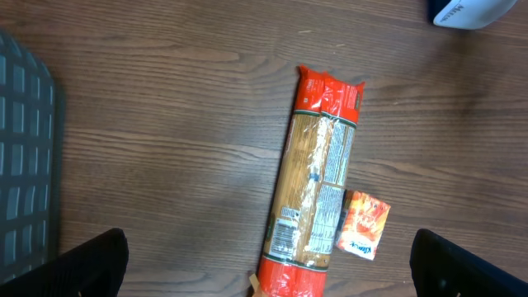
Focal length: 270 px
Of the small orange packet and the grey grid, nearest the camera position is the grey grid.
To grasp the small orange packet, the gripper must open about six centimetres.
